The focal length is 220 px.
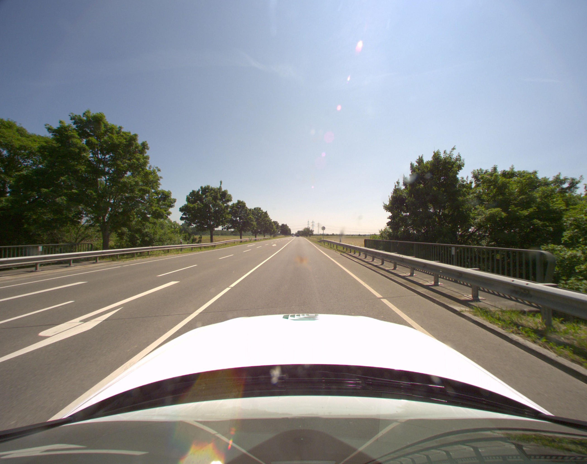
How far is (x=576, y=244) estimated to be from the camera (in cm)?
903

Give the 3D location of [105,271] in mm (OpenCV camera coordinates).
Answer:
(-8521, 1765, 9734)

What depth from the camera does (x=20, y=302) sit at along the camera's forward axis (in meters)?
5.03

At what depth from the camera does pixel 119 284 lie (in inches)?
274

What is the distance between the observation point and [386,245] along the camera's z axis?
39.2 feet

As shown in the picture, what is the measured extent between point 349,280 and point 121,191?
53.6 ft

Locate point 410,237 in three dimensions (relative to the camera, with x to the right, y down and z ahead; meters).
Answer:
(9.80, 0.60, 19.14)

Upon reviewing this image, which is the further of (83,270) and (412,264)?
(83,270)

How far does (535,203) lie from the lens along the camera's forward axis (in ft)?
44.0

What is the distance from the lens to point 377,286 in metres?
6.02

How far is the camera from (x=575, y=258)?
8.28m

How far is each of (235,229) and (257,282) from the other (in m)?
46.1

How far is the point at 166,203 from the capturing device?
1730cm

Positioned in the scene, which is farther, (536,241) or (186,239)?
(186,239)

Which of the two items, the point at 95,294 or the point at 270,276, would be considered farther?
the point at 270,276

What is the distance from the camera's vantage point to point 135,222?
735 inches

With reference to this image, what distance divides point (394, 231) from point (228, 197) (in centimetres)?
2323

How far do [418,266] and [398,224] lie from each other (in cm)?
1536

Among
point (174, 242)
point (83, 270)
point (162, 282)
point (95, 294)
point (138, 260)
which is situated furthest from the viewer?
point (174, 242)

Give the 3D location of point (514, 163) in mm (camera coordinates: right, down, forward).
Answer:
(16422, -4992, 16615)

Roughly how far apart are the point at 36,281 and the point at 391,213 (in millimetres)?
21884

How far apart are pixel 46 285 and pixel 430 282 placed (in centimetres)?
1169

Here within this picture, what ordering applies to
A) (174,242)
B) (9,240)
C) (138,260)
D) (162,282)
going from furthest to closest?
(174,242) → (9,240) → (138,260) → (162,282)
